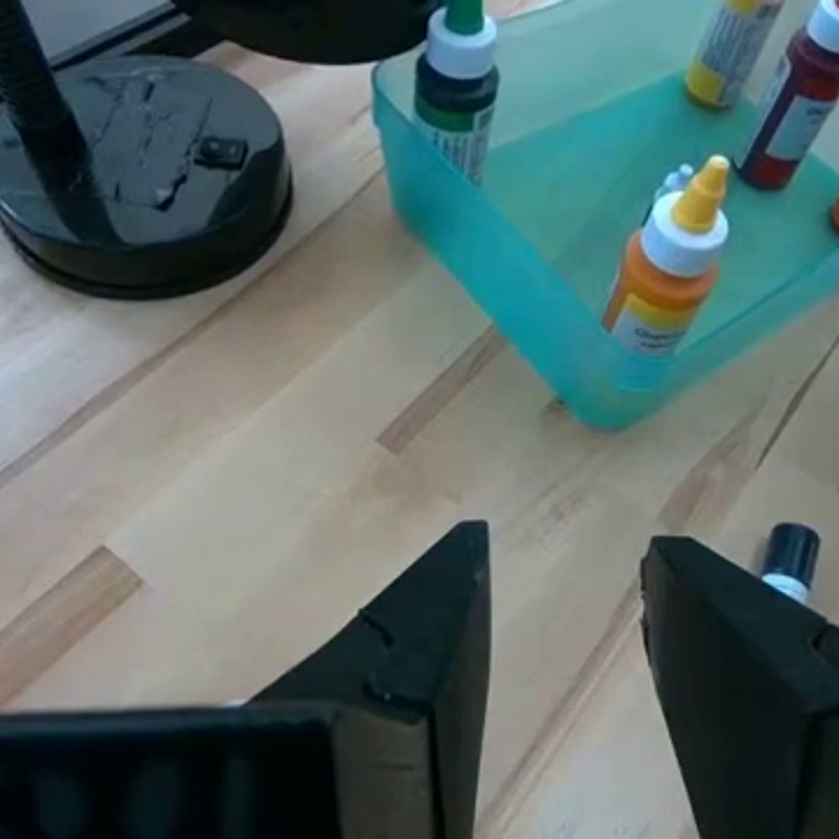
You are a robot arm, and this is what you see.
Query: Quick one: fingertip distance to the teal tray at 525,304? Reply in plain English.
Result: That's about 0.209 m.
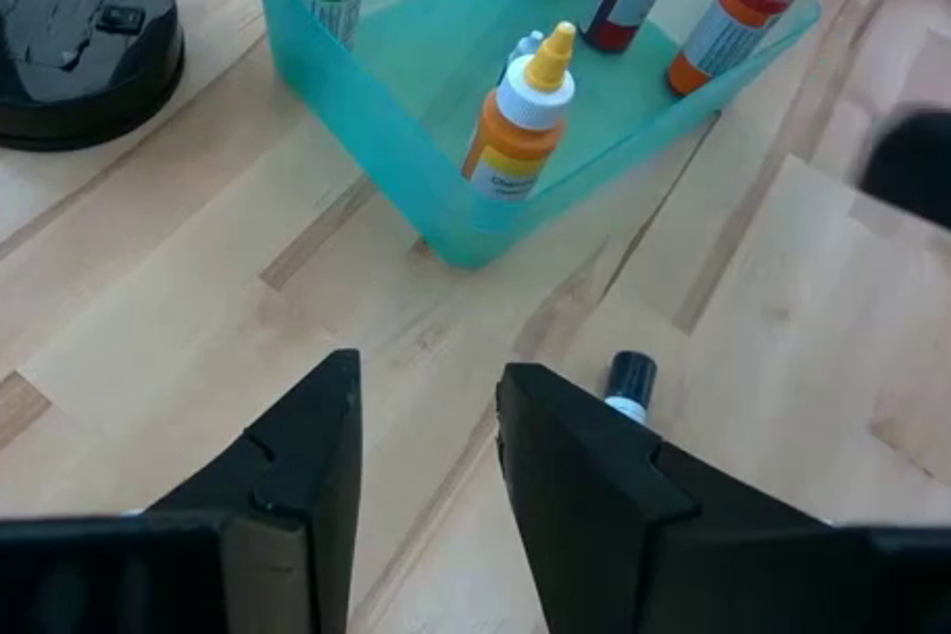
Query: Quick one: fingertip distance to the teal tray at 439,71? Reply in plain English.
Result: That's about 0.303 m.
